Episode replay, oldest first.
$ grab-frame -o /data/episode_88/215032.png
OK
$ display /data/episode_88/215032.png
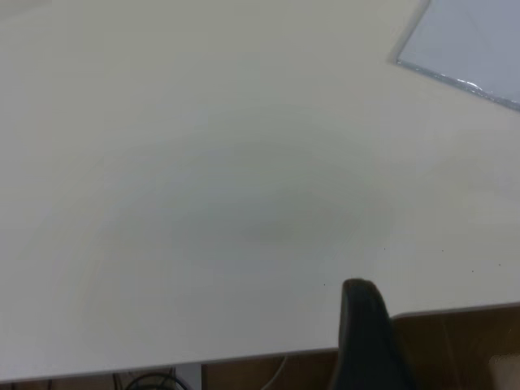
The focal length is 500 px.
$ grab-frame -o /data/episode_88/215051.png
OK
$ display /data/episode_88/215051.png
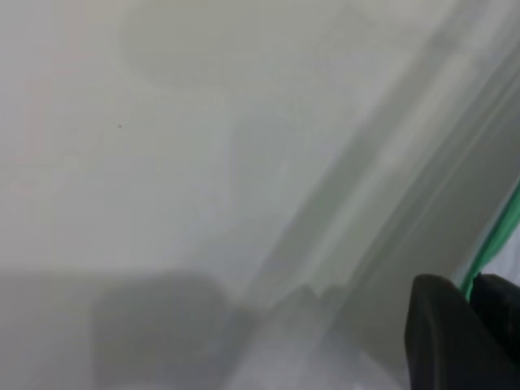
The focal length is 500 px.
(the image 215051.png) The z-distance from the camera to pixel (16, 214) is 0.14 m.
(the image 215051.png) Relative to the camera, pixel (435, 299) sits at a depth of 0.11 m.
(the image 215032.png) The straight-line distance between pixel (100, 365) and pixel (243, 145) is 0.26 m.
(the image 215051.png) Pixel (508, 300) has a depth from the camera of 0.11 m.
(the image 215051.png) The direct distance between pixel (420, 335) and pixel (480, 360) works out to 0.04 m.
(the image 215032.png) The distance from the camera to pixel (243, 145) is 0.55 m.
